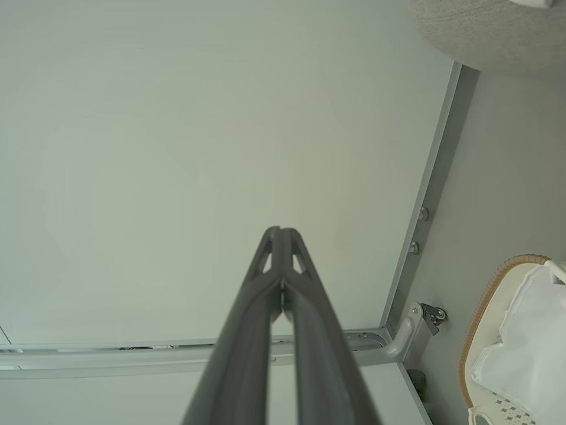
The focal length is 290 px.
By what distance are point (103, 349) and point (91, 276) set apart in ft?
0.95

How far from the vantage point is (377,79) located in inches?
22.59

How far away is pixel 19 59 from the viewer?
0.48 metres

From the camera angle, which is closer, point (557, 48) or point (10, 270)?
point (557, 48)

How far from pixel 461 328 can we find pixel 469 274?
135 millimetres

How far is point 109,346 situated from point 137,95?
75.1 centimetres

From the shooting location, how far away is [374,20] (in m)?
0.52

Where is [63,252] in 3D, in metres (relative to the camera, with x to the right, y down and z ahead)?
(-0.539, 0.099, 0.676)

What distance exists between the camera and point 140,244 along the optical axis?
68.9 cm

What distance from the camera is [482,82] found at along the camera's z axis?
599 millimetres

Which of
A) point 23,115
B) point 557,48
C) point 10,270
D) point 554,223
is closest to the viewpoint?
point 557,48

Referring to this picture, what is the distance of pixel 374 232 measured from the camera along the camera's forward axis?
753mm

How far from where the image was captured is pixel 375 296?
2.840ft

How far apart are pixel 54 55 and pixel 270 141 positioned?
1.403 ft

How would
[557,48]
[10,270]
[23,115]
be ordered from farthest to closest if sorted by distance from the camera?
[10,270], [23,115], [557,48]

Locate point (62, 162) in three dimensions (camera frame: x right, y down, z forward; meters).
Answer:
(-0.460, -0.105, 0.572)

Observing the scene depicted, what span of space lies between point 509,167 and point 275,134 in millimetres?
451

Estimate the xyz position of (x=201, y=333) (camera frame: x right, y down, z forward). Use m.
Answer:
(-0.244, 0.367, 0.860)

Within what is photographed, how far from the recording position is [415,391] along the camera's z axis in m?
0.74

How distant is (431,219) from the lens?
78.7cm

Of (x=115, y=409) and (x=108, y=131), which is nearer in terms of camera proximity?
(x=108, y=131)

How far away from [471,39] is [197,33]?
0.45 m
